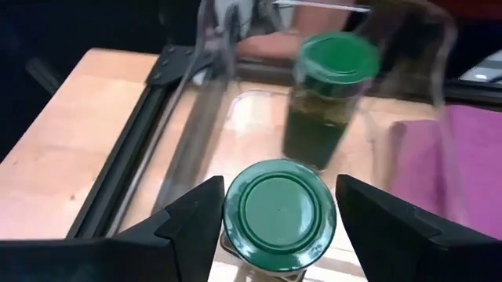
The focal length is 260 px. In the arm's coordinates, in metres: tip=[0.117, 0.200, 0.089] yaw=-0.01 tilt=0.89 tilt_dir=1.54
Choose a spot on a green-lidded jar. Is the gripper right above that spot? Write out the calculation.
Green-lidded jar: at (280, 213)
Where the gripper would land: (276, 187)
Gap right in the image ≈ 0.000 m
Gap up in the image ≈ -0.015 m
Image right, in the arm's axes = (cos(yaw), sin(yaw)) = (cos(-0.01), sin(-0.01)) = (1.000, -0.010)
Image up, in the arm's axes = (-sin(yaw), cos(yaw)) = (0.010, 1.000)
Move = gap right · image right + gap up · image up = 0.000 · (1.000, -0.010) + (-0.015) · (0.010, 1.000) = (0.000, -0.015) m
Target = tip + move = (0.117, 0.200) + (0.000, -0.015) = (0.117, 0.185) m
Distance to move = √(0.000² + (-0.015)²) = 0.015 m
Lined up (within 0.02 m)? 0.015 < 0.02, so yes
